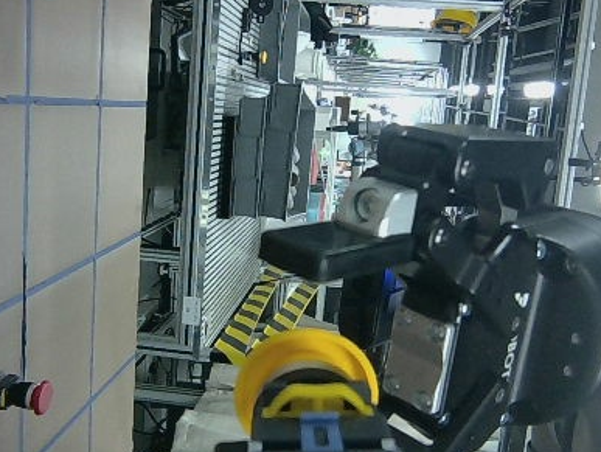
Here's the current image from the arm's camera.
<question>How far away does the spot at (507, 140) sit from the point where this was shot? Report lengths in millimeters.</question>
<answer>Maybe 213mm.</answer>
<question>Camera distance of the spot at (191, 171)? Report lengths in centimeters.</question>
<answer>184.2cm, roughly.</answer>
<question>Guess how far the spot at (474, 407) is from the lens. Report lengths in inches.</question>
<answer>About 8.9in.</answer>
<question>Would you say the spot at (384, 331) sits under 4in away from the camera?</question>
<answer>nope</answer>
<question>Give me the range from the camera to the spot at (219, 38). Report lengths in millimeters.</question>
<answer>About 1814mm from the camera.</answer>
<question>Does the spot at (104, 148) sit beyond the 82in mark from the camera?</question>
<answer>nope</answer>
